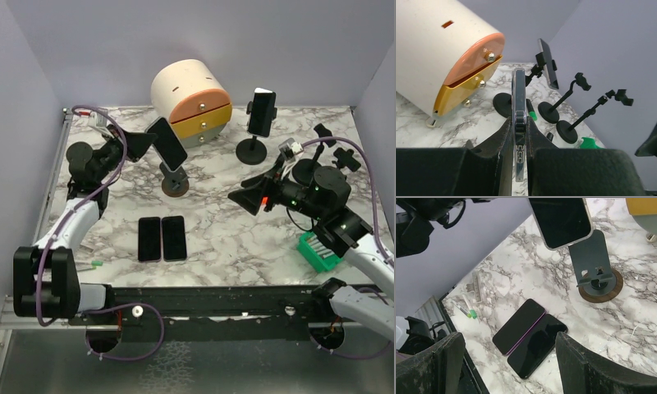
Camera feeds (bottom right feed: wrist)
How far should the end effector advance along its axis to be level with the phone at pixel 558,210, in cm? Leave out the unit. 22.8
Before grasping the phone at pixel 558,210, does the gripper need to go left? No.
